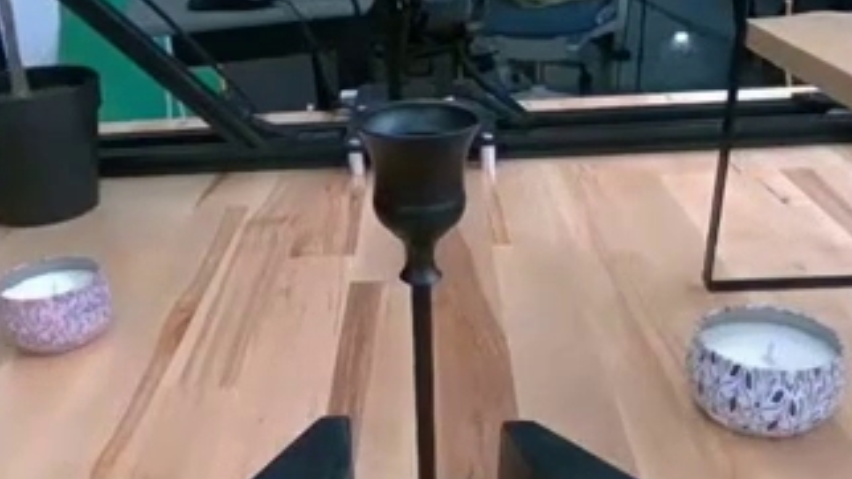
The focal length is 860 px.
**Which side of the photo is the white candle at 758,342 not on, right or left?**
left

**If this photo were flipped left-to-right, on which side would the white candle appear, right or left?**
left

**Would someone who claims the blue-and-white patterned bowl at 771,403 lies right of the image centre be mistaken?**
no

